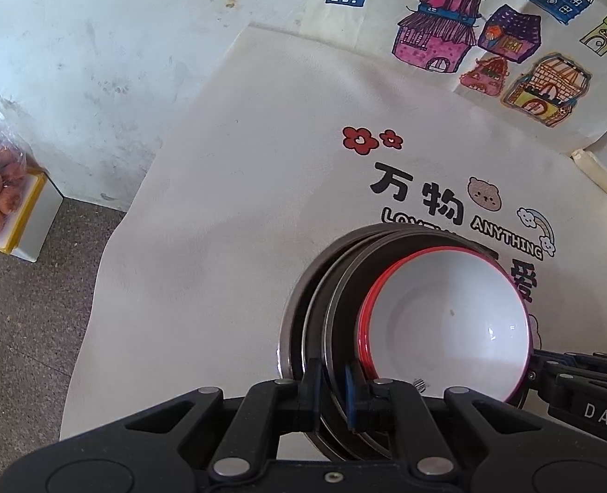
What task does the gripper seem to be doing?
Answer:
It seems to be stacking or unstacking bowls on a table.
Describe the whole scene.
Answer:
A black gripper reaches over a pale surface printed with red flowers, a bear face, a rainbow and Chinese and English lettering. In front of it, dark metal bowls are nested together with a white, red-rimmed bowl on top. Colourful drawings of little houses are at the top right, and a speckled grey floor with a white and yellow box shows on the left.
Give me the depth of the spot at <238, 186>. Reply in plain English.
Answer:
Somewhere near 253 millimeters.
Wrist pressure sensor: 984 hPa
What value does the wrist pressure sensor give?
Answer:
984 hPa
So is the spot at <602, 177> further from the camera than 640 millimeters, would you say? Return a boolean.
Answer:
false
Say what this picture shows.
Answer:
A black gripper is at a stack of round metal bowls with a white, red-rimmed bowl on top, on a pale printed cover.
Find the real distance, not the image one, between the larger steel bowl at <296, 302> and the spot at <101, 292>. Reply in plain English.
Answer:
That's roughly 133 millimeters.
